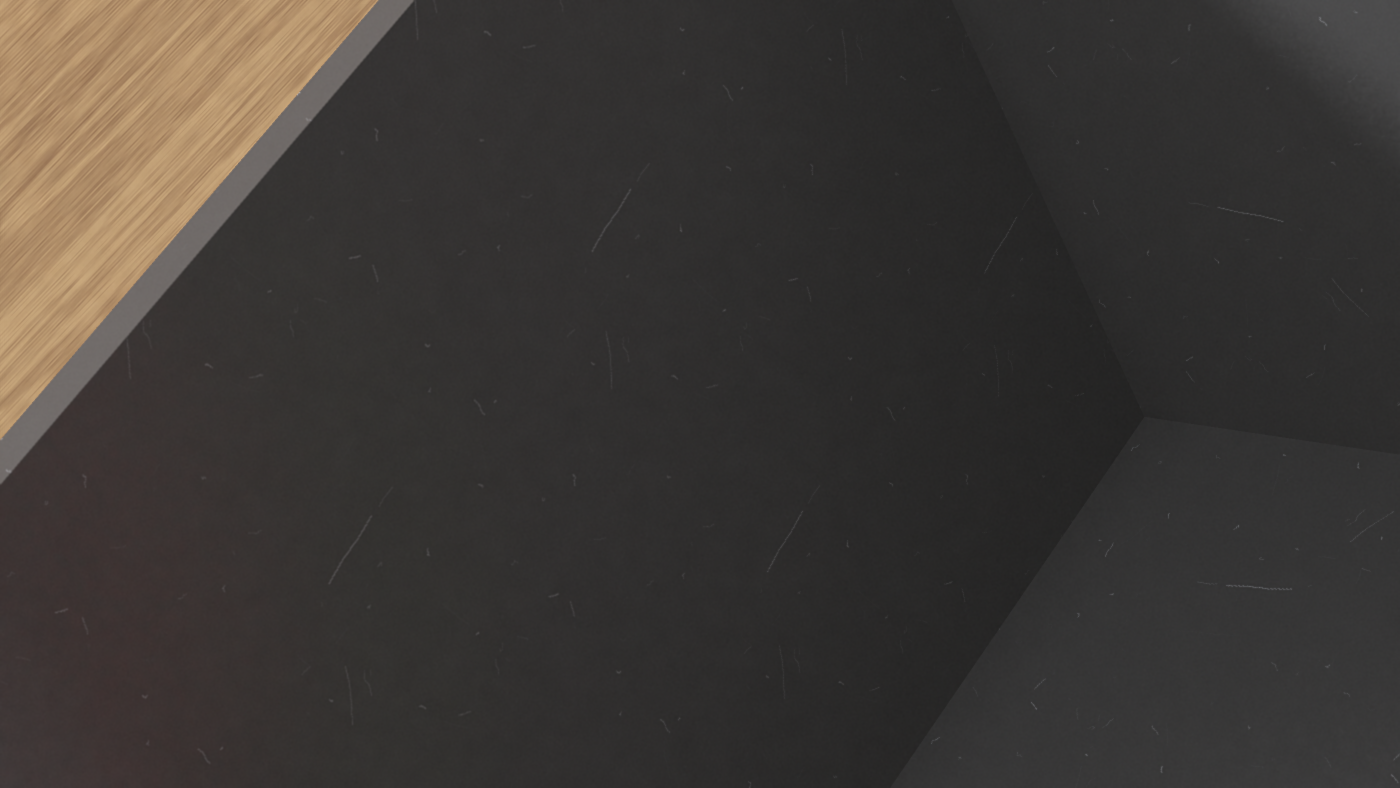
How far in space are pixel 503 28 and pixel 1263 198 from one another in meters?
0.173

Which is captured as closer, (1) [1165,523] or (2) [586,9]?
(2) [586,9]

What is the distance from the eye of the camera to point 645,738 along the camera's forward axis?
86.5cm

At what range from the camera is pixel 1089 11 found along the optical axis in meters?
0.888

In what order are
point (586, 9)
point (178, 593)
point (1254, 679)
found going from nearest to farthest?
point (178, 593) → point (586, 9) → point (1254, 679)

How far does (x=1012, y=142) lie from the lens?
0.931 m

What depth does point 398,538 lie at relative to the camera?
0.806 meters

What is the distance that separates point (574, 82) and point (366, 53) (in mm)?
54

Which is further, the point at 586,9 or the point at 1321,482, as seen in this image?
the point at 1321,482

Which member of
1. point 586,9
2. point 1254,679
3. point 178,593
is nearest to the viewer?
point 178,593

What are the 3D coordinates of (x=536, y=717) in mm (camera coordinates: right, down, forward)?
(-30, 59, 840)

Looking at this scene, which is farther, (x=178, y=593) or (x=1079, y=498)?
(x=1079, y=498)

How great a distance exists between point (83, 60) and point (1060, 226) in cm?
36.6

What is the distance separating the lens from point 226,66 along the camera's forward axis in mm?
1254

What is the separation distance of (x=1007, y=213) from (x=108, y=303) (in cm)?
37.8

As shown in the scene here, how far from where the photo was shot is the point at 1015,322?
939 mm

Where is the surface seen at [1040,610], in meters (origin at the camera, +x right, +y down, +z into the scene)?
(0.071, 0.045, 0.947)

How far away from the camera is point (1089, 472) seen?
96.6cm

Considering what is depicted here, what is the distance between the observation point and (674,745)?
872 millimetres

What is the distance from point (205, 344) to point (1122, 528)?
0.258m

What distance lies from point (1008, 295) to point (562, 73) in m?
0.147

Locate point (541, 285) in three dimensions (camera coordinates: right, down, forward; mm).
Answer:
(-29, -20, 827)

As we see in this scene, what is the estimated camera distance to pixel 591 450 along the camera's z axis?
0.843 metres
